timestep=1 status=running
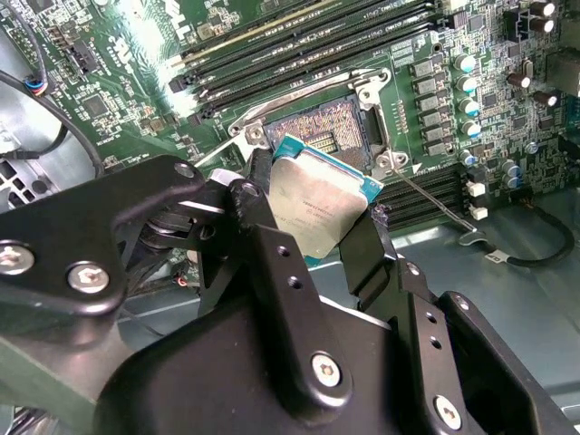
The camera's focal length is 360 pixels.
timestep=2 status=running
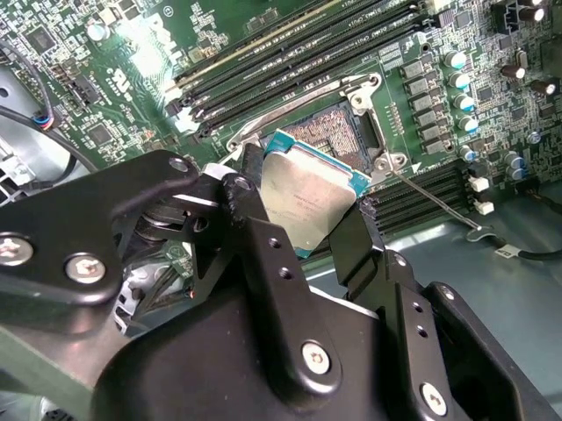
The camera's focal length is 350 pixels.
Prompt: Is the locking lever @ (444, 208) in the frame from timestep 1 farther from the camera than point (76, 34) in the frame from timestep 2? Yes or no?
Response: yes

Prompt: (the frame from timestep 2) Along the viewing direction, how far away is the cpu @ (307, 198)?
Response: 14.9 cm

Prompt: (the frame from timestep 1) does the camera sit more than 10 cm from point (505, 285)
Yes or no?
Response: yes

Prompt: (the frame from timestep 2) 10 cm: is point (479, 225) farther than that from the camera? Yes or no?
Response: yes

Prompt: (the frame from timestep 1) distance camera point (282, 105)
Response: 21.5 cm

